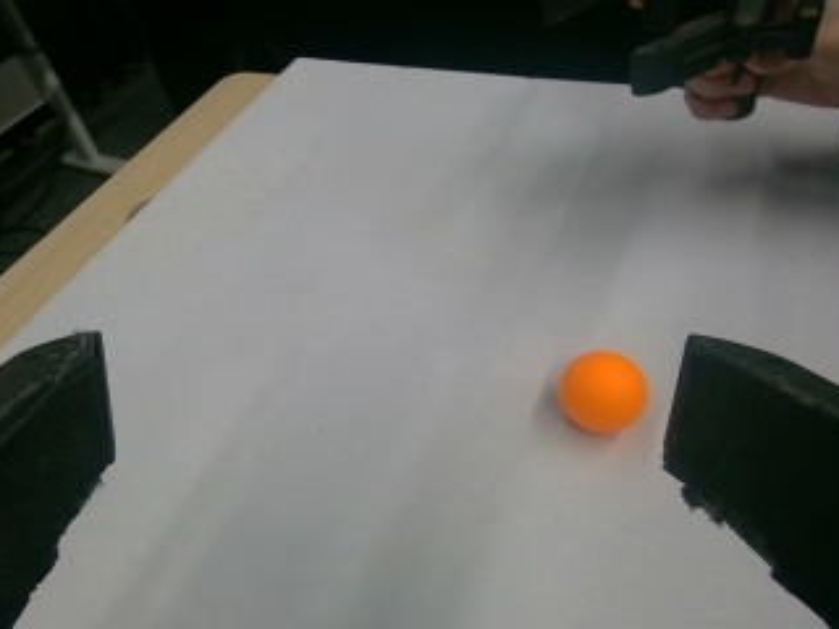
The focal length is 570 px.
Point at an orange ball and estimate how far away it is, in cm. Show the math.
Pixel: (601, 386)
Edge pixels: (603, 352), (603, 431)
Span in the image = 431 − 352 = 79 px
Real span ≈ 3.8 cm
Depth = focal length × real span ÷ span in the image = 570 × 3.8 ÷ 79 = 27.4 cm
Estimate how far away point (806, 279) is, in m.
0.33
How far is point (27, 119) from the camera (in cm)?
207.0
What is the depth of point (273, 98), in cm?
57.1
